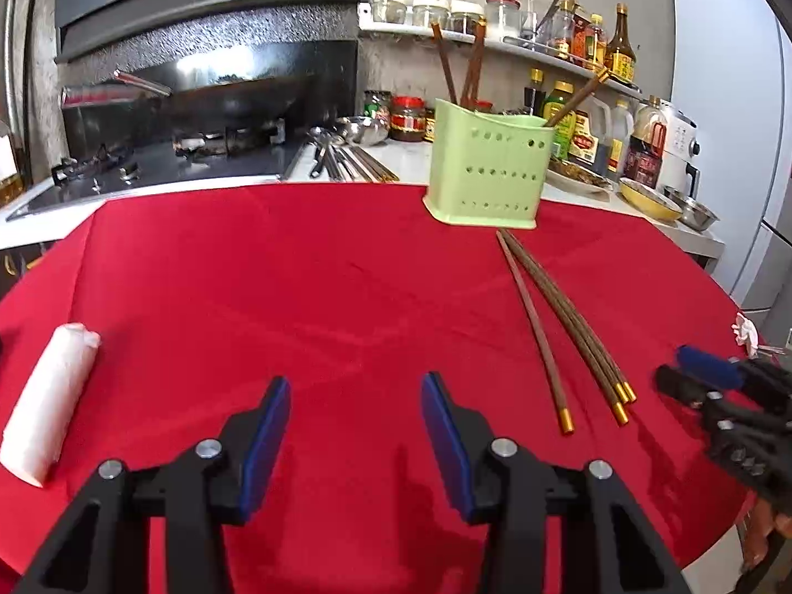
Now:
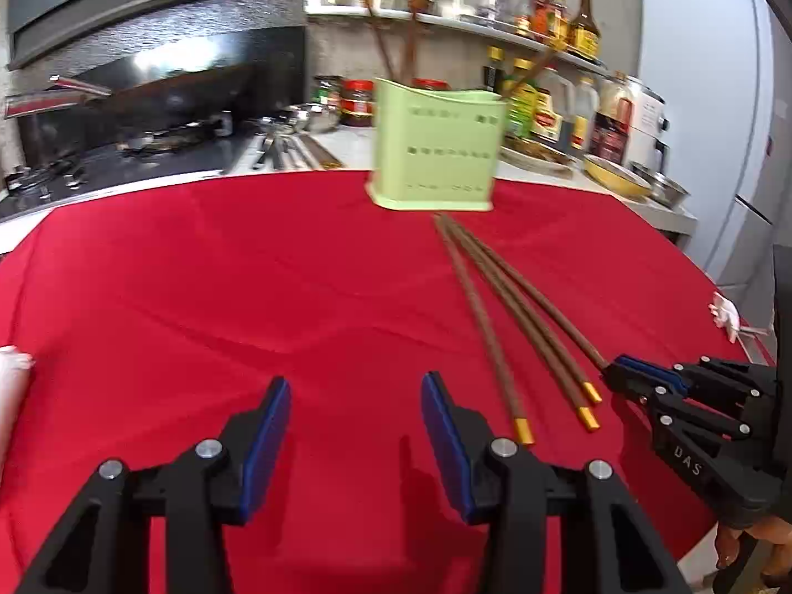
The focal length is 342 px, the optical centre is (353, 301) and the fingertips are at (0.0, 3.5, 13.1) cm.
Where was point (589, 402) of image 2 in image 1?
[620, 400]
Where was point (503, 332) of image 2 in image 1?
[553, 338]
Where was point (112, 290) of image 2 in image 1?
[179, 280]
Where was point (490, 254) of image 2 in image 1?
[541, 269]
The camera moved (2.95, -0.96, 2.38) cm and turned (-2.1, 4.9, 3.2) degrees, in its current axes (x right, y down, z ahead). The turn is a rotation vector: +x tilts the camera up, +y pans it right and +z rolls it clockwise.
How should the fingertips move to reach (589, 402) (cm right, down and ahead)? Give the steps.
In image 1: (620, 400)
Lens distortion: too large to triangulate
Estimated depth ~ 17.0 cm
Right of the camera ~ 14.8 cm
Down from the camera ~ 6.4 cm
From the fingertips = (right, down, depth) - fingertips = (14.8, 6.4, 17.0) - (0.0, 3.5, 13.1) = (14.8, 2.9, 3.9) cm
Between the fingers? no
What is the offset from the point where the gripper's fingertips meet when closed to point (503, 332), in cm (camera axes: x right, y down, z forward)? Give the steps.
In image 1: (553, 338)
Lens distortion: too large to triangulate
Estimated depth ~ 21.7 cm
Right of the camera ~ 10.2 cm
Down from the camera ~ 2.1 cm
From the fingertips = (right, down, depth) - fingertips = (10.2, 2.1, 21.7) - (0.0, 3.5, 13.1) = (10.2, -1.4, 8.6) cm
Between the fingers? no
